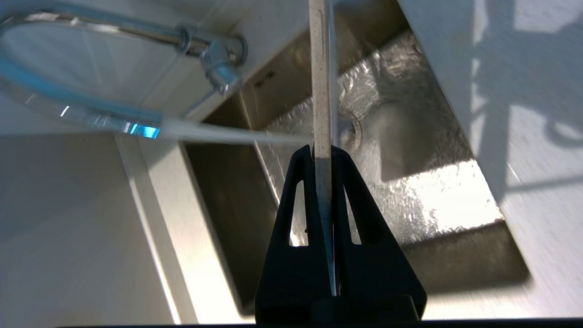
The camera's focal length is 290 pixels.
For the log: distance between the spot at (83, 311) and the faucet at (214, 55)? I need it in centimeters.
approx. 59.4 cm
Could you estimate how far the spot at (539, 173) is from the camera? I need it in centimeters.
approx. 28.4 cm
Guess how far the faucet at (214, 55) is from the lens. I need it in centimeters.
approx. 48.4 cm
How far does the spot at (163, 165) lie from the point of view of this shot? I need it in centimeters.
approx. 75.5 cm
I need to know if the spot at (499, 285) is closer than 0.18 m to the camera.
no
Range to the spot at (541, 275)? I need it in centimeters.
approx. 28.5 cm
